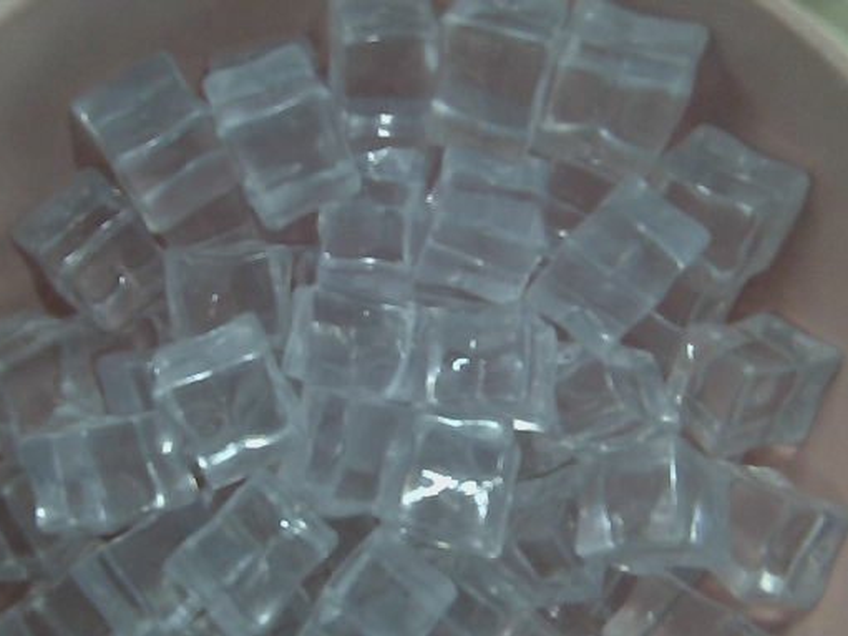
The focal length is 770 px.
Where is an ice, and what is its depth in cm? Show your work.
Pixel: (274, 108)
Endpoints: (250, 58), (316, 209)
Apparent size = √((316 - 250)² + (209 - 58)²) = 165 px
True size ≈ 3.4 cm
Depth = focal length · true size / apparent size = 770 · 3.4 / 165 = 15.9 cm
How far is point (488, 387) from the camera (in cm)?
15.9
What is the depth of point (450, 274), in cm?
16.3
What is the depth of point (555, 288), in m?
0.163
